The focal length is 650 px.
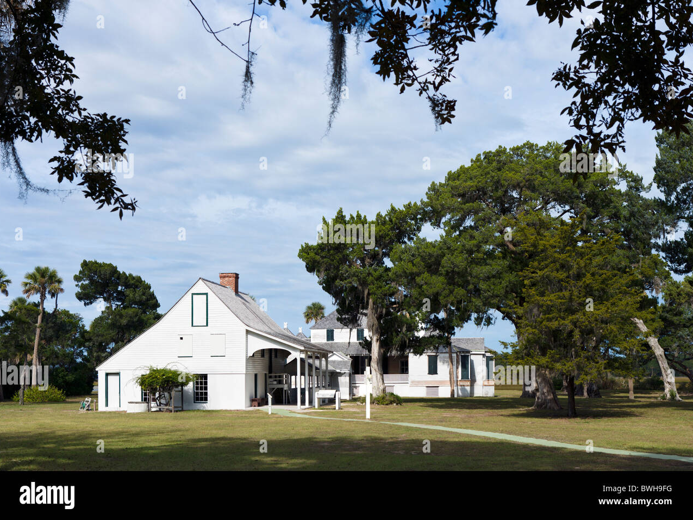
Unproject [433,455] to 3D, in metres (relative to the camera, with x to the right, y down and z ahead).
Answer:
(2.06, 4.63, 15.39)

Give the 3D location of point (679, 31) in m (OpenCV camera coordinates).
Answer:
(4.31, -2.95, 8.42)

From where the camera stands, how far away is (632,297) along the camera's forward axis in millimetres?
29235

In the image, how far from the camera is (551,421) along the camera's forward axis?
90.5ft

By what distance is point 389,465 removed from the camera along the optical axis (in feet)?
44.5

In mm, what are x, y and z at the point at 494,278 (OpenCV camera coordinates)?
(8207, 1037, 35948)

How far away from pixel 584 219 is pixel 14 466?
32.0m

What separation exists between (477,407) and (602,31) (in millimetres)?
35028

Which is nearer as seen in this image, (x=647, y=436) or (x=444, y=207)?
(x=647, y=436)

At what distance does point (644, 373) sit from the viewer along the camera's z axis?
3163 centimetres

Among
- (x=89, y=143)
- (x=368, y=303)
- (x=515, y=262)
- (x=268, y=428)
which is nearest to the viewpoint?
(x=89, y=143)

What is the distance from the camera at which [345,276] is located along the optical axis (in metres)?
43.9

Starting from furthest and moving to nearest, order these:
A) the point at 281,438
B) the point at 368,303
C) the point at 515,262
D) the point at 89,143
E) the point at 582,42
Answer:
the point at 368,303 > the point at 515,262 > the point at 281,438 > the point at 89,143 > the point at 582,42

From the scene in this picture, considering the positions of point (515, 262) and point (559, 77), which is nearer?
point (559, 77)

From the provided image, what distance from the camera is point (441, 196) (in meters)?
41.1

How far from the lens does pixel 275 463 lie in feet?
45.9

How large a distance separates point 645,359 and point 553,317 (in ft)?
96.9

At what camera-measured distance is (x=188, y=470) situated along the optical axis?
1299 centimetres

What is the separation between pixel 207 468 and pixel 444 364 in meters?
51.7

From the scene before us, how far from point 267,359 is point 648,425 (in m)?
24.3

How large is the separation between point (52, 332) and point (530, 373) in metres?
51.8

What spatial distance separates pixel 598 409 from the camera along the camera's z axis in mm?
35830

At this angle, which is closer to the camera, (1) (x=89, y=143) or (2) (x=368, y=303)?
(1) (x=89, y=143)
